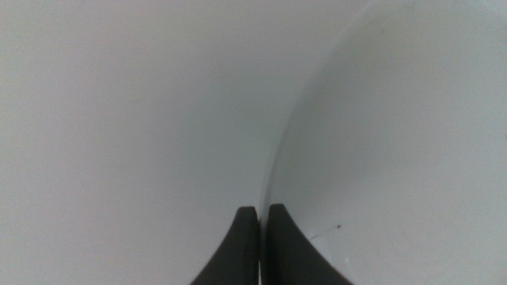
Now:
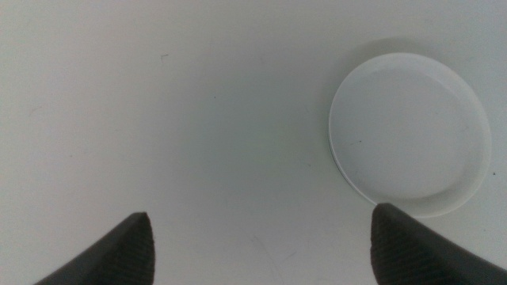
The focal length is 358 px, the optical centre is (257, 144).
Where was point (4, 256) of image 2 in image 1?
out of view
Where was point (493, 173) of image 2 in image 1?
out of view
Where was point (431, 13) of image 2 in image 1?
out of view
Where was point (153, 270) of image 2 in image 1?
on the gripper
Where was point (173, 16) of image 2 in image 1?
out of view
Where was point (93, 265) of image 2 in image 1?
on the gripper
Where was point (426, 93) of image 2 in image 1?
out of view
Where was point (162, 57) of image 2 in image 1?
out of view
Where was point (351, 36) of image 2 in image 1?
out of view
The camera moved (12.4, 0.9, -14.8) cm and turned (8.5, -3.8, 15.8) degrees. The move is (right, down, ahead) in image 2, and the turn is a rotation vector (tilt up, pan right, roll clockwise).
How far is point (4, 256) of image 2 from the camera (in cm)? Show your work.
Match in image 1: out of view, so can't triangulate
Depth by eye: about 35.4 cm
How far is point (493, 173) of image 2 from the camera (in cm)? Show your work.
Match in image 1: out of view, so can't triangulate
Depth by eye: about 43.1 cm
